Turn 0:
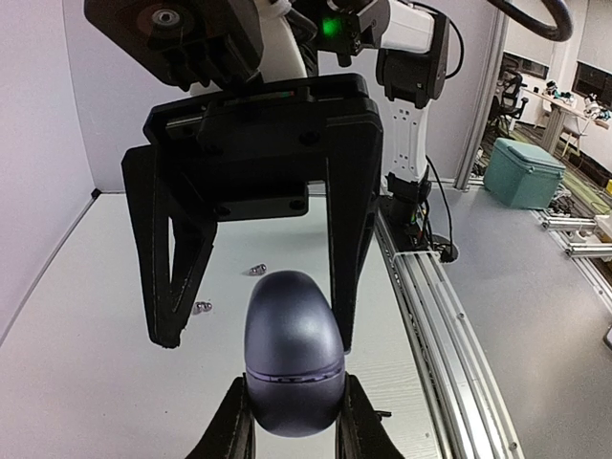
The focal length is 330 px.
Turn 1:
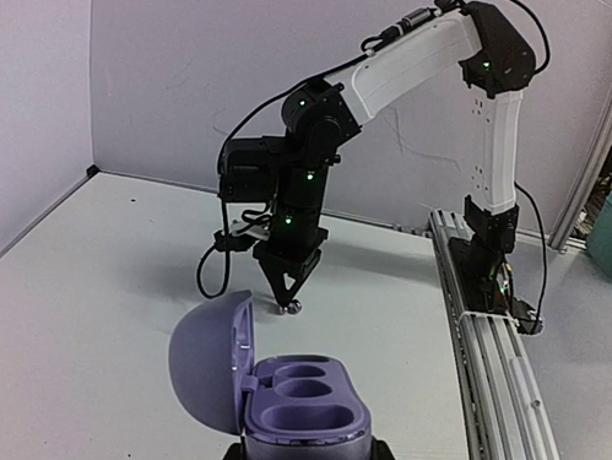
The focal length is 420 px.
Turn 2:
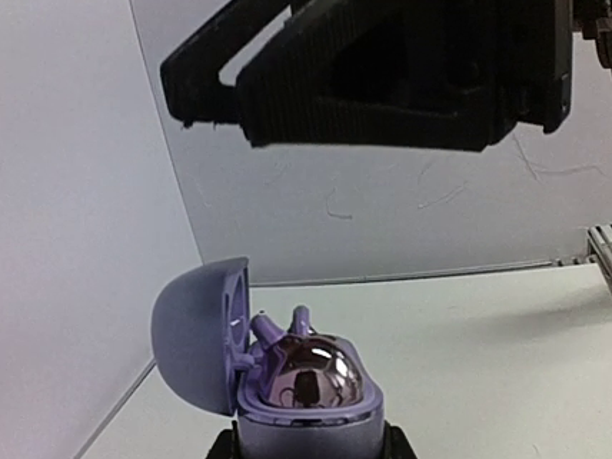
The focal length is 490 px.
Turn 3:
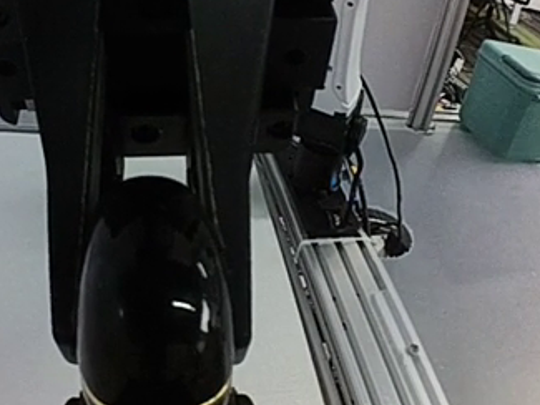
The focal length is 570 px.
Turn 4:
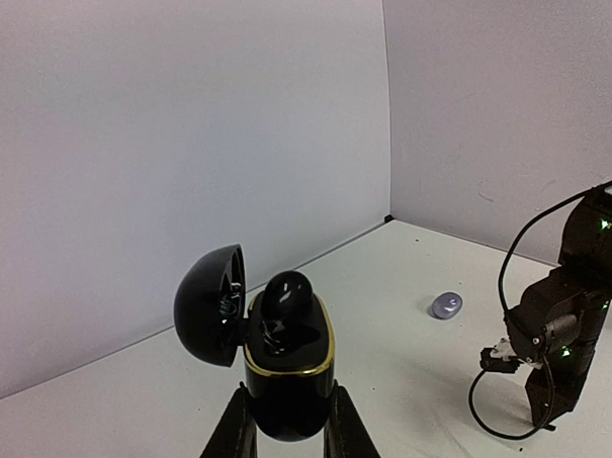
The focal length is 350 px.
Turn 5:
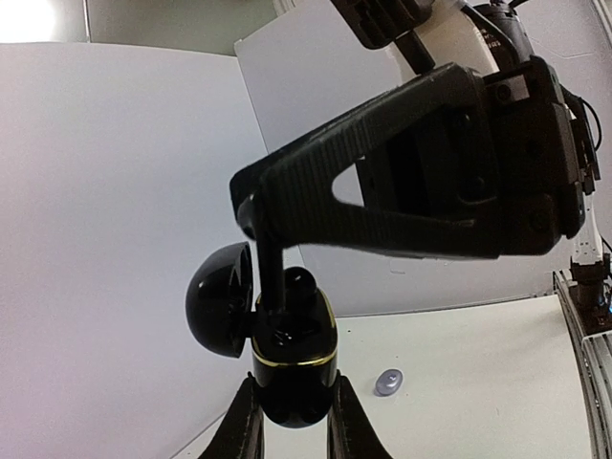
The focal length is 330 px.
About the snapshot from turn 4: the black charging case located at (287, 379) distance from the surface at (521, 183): 86.3 centimetres
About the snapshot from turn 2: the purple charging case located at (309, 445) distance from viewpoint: 7.3 centimetres
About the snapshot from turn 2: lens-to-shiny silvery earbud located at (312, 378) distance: 7.9 centimetres
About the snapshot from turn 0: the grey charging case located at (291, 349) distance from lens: 7.5 centimetres
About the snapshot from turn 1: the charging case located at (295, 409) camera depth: 7.9 centimetres
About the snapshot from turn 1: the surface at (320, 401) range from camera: 8.1 centimetres
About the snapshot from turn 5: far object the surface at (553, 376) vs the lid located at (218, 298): the surface at (553, 376)
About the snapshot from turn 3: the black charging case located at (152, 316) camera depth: 7.1 centimetres
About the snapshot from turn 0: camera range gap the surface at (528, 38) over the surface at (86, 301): 285.1 centimetres
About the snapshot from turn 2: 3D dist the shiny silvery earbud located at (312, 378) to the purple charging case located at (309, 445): 1.2 centimetres
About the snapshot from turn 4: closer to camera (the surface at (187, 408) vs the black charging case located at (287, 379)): the black charging case located at (287, 379)
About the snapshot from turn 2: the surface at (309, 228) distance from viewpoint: 89.3 centimetres
